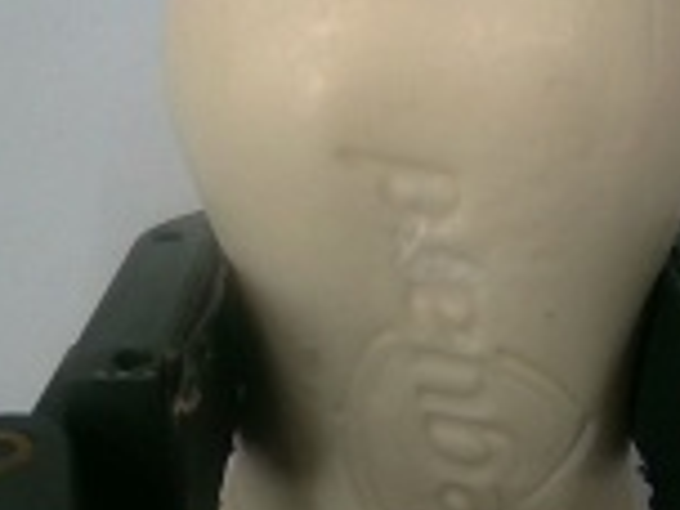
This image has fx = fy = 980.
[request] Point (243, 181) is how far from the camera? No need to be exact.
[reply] 0.07 m
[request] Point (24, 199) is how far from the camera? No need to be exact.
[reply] 0.14 m
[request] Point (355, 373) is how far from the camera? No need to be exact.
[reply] 0.07 m
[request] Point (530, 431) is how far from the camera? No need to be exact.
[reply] 0.08 m
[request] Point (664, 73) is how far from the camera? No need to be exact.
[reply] 0.07 m
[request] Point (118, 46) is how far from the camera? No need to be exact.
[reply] 0.14 m
